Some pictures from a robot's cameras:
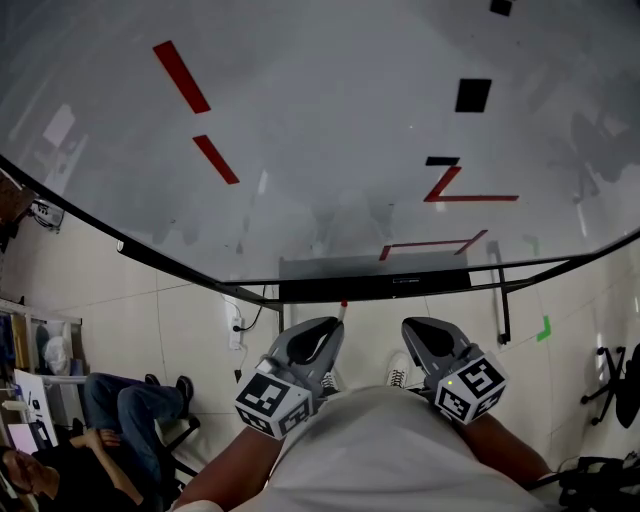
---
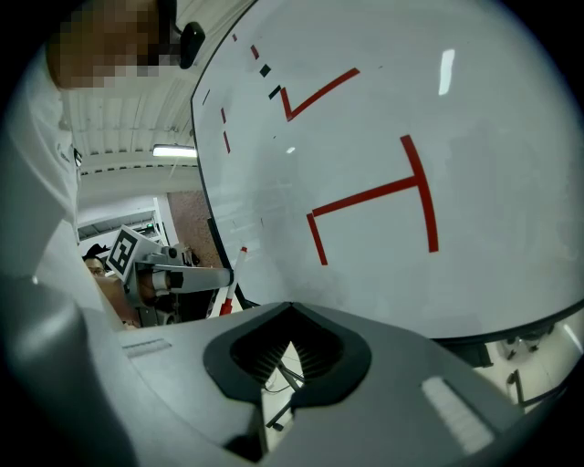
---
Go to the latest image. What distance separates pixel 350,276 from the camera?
roughly 18.2 centimetres

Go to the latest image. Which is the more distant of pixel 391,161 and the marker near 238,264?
the marker near 238,264

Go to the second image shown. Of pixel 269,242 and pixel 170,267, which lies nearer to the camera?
pixel 170,267

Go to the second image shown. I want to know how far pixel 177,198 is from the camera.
roughly 441.8 centimetres

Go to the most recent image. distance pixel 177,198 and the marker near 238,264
roughly 635.3 centimetres

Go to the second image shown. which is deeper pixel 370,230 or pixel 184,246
pixel 184,246

